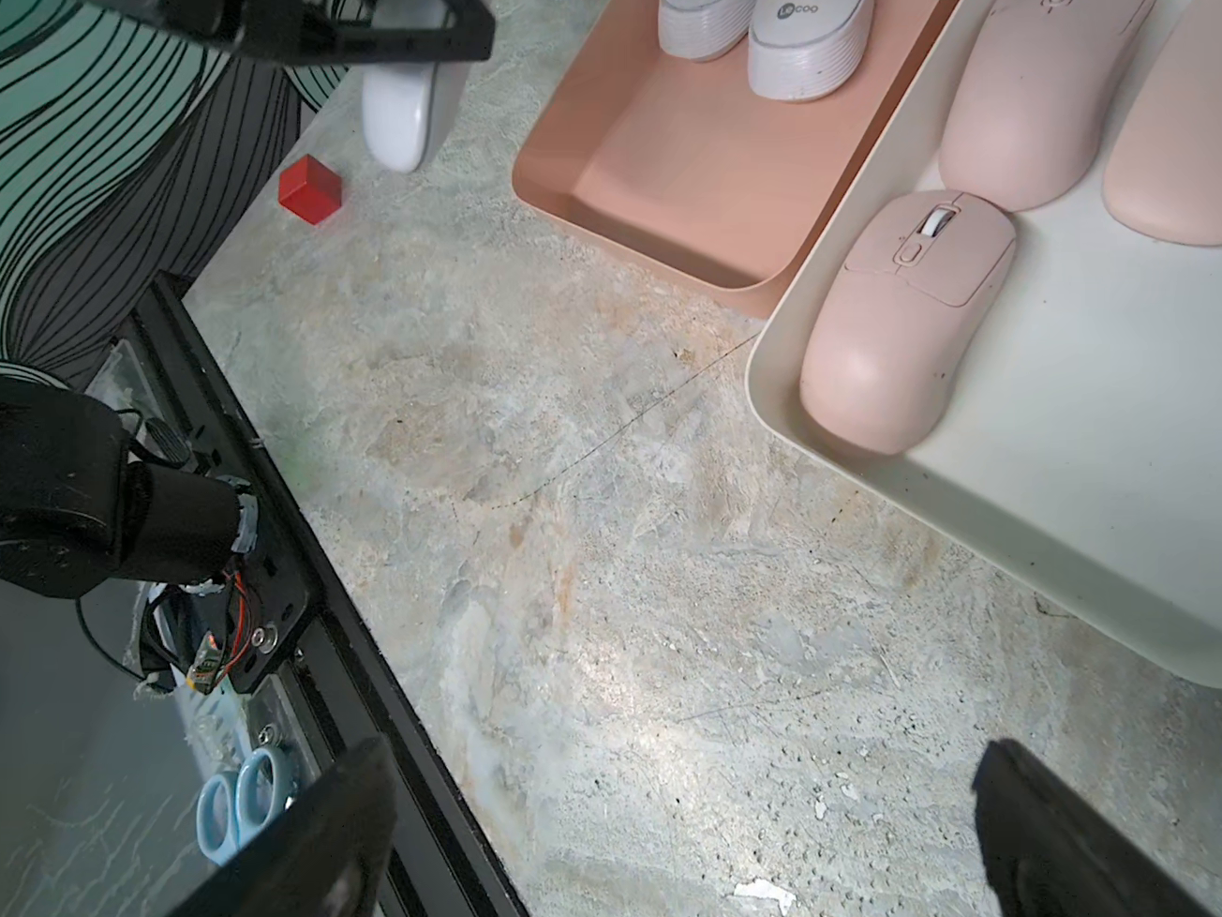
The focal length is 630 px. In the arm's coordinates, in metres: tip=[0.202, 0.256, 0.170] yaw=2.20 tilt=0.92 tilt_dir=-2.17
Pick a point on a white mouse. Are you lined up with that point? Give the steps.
White mouse: at (813, 8)
Where the gripper would land if lowered vertically: (856, 732)
Gap right in the picture ≈ 0.016 m, ignoring height (the point only appears left of the landing spot because of the viewpoint)
Gap up in the picture ≈ 0.301 m
Picture right, in the arm's axes = (cos(yaw), sin(yaw)) = (cos(2.20), sin(2.20)) = (-0.589, 0.808)
Picture up, in the arm's axes = (-sin(yaw), cos(yaw)) = (-0.808, -0.589)
Move = gap right · picture right + gap up · picture up = 0.016 · (-0.589, 0.808) + 0.301 · (-0.808, -0.589) = (-0.253, -0.164) m
Target = tip + move = (0.202, 0.256) + (-0.253, -0.164) = (-0.051, 0.092) m
Length of the move = √((-0.253)² + (-0.164)²) = 0.302 m
Lined up (within 0.02 m)? 0.302 ≥ 0.02, so no
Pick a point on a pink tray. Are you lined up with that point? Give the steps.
Pink tray: at (676, 169)
Where the gripper would land if lowered vertically: (856, 732)
Gap right in the picture ≈ -0.072 m
Gap up in the picture ≈ 0.269 m
Picture right, in the arm's axes = (cos(yaw), sin(yaw)) = (cos(2.20), sin(2.20)) = (-0.589, 0.808)
Picture up, in the arm's axes = (-sin(yaw), cos(yaw)) = (-0.808, -0.589)
Move = gap right · picture right + gap up · picture up = -0.072 · (-0.589, 0.808) + 0.269 · (-0.808, -0.589) = (-0.175, -0.217) m
Target = tip + move = (0.202, 0.256) + (-0.175, -0.217) = (0.027, 0.039) m
Length of the move = √((-0.175)² + (-0.217)²) = 0.279 m
Lined up (within 0.02 m)? 0.279 ≥ 0.02, so no
